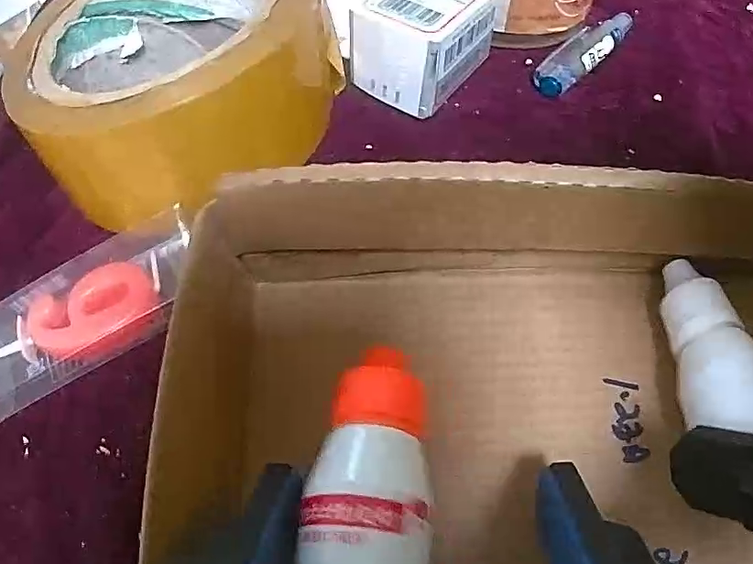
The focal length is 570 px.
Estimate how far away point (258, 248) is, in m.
0.14
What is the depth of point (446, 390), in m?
0.14
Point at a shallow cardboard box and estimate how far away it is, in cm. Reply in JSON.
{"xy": [631, 204], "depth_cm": 13.0}
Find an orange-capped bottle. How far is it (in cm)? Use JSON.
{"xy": [365, 525], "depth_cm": 9.9}
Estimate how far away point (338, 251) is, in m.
0.14
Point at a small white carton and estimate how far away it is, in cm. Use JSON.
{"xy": [425, 35], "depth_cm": 15.5}
